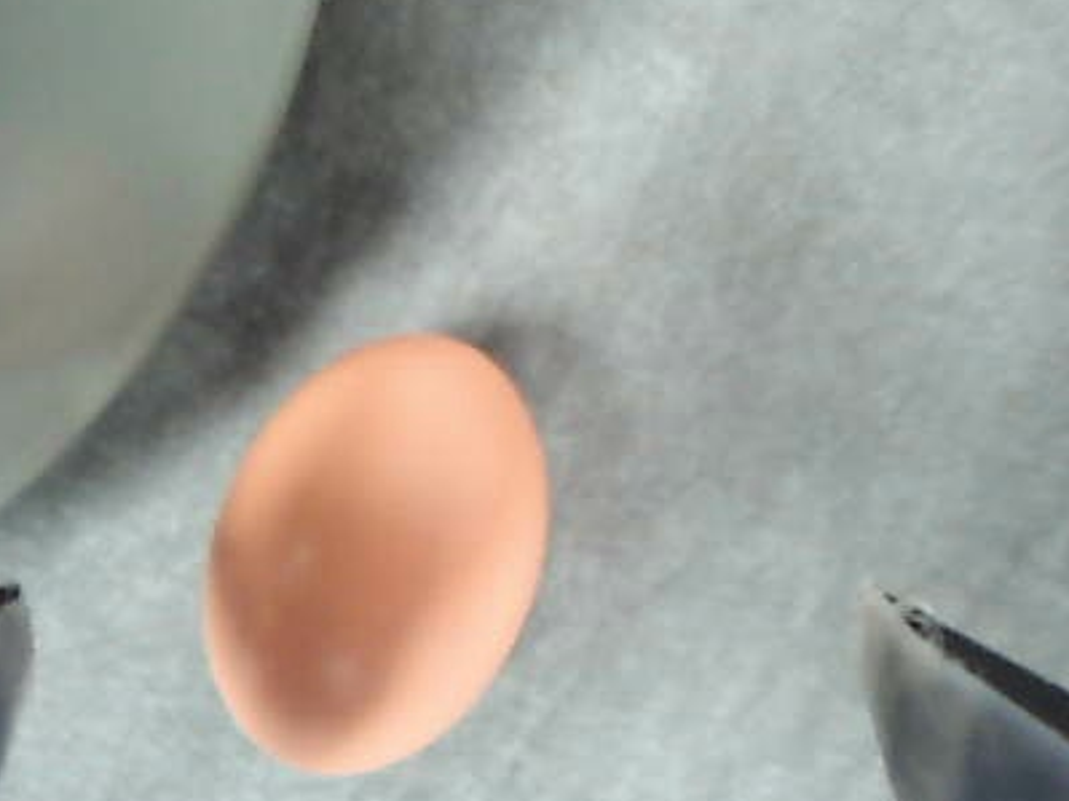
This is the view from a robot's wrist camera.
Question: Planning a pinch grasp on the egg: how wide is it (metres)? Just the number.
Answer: 0.042

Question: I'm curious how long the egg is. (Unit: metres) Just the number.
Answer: 0.059

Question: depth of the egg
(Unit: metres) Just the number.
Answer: 0.148

